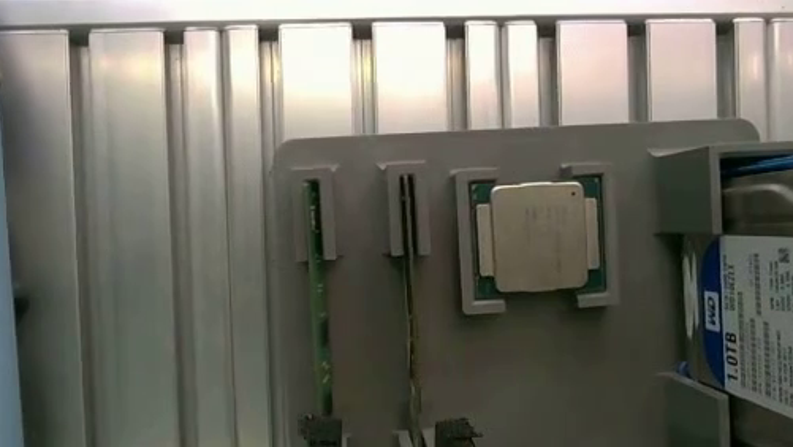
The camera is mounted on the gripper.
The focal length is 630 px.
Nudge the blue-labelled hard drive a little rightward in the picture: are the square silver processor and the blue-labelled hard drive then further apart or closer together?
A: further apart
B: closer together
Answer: A
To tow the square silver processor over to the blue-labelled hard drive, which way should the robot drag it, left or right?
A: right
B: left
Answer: A
